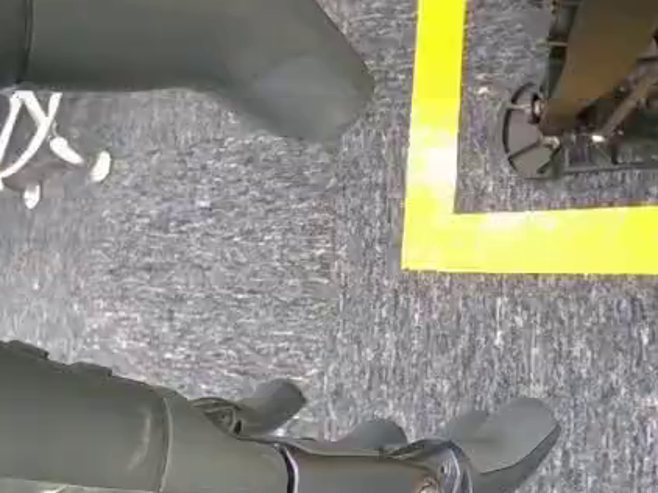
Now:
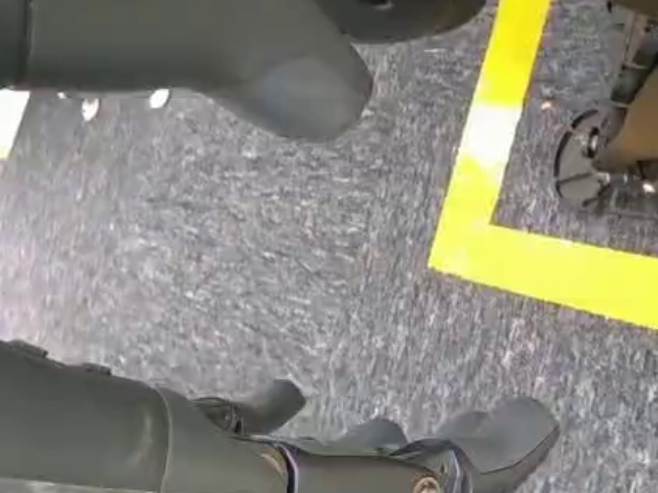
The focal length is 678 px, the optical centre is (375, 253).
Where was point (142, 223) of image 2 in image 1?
[107, 297]
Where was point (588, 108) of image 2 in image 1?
[523, 83]
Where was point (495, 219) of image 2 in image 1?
[457, 208]
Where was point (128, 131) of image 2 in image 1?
[75, 210]
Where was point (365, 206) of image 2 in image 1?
[328, 226]
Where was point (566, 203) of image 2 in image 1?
[522, 175]
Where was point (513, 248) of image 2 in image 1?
[481, 231]
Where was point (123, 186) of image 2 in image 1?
[81, 264]
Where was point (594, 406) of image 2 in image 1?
[594, 363]
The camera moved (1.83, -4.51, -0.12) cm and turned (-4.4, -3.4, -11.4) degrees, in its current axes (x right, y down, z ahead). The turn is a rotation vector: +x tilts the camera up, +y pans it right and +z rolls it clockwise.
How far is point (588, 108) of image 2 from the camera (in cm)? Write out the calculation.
Match in image 1: (523, 83)
Lens distortion: small
Without the rotation = (523, 83) rotated by (4.4, 3.4, 11.4) degrees = (606, 62)
Parallax in y = 62 - 108 = -46 px
Pixels from centre = 62 - 253 = -191 px
Depth = (focal length * move down - pixels from centre * move ahead) / parallax = (678 * (-4.51) - (-191) * (-0.12)) / (-46) = (-3057.78 - 22.92) / (-46) = -3080.7 / (-46) = 67.0 cm
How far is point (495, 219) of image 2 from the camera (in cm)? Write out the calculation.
Match in image 1: (457, 208)
Lens distortion: small
Without the rotation = (457, 208) rotated by (4.4, 3.4, 11.4) degrees = (511, 176)
Parallax in y = 176 - 219 = -43 px
Pixels from centre = 176 - 253 = -77 px
Depth = (focal length * move down - pixels from centre * move ahead) / parallax = (678 * (-4.51) - (-77) * (-0.12)) / (-43) = (-3057.78 - 9.24) / (-43) = -3067.02 / (-43) = 71.3 cm
